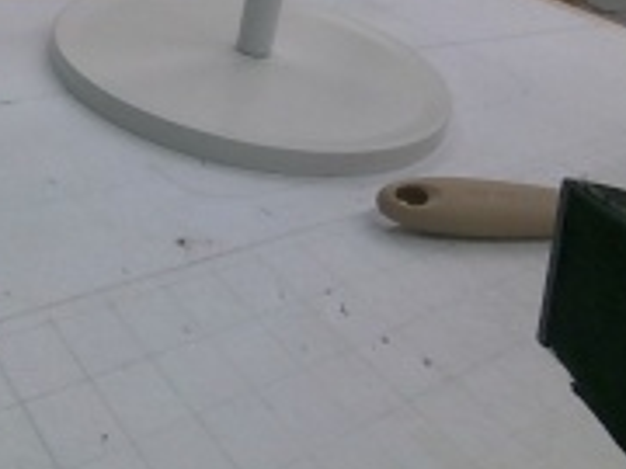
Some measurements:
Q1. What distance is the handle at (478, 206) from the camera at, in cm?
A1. ~30.5cm

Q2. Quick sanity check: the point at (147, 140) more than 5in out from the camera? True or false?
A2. true

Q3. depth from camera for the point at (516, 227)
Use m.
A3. ~0.315m

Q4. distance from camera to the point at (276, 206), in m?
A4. ~0.298m

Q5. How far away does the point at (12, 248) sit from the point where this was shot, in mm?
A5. ~237mm

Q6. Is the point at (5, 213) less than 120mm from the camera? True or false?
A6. false

